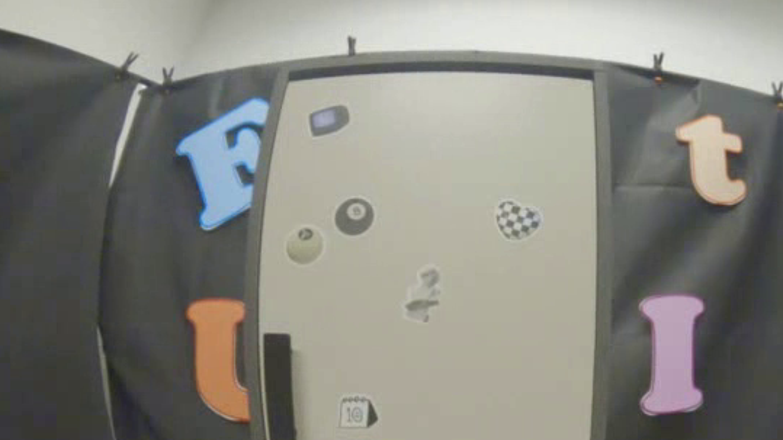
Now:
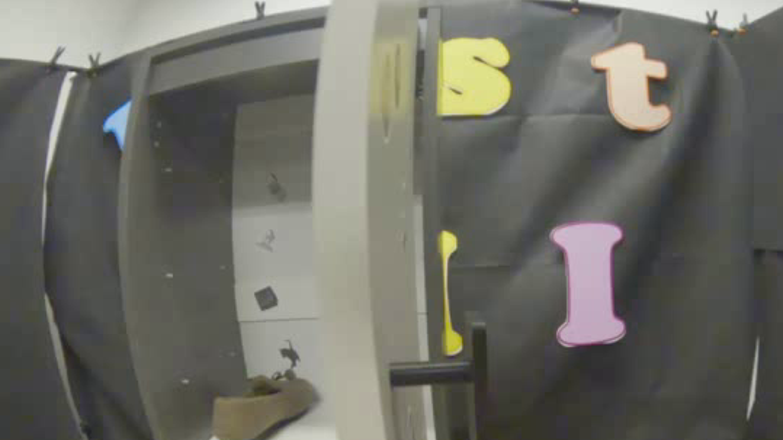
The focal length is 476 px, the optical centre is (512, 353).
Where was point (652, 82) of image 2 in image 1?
[730, 155]
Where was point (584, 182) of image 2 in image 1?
[669, 254]
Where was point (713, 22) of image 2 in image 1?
[780, 94]
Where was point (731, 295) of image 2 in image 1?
out of view
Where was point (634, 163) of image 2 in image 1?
[713, 236]
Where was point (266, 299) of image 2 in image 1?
hidden
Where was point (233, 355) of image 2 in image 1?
hidden
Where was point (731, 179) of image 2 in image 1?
out of view
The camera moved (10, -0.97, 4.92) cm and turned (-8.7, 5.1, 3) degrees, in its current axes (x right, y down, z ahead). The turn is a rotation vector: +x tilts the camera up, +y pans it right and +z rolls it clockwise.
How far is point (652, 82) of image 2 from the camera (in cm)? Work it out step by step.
Match in image 1: (730, 155)
Lens distortion: too large to triangulate
Estimated depth ≈ 96.2 cm
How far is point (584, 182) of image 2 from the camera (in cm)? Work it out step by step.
Match in image 1: (669, 254)
Lens distortion: too large to triangulate
Estimated depth ≈ 101.9 cm
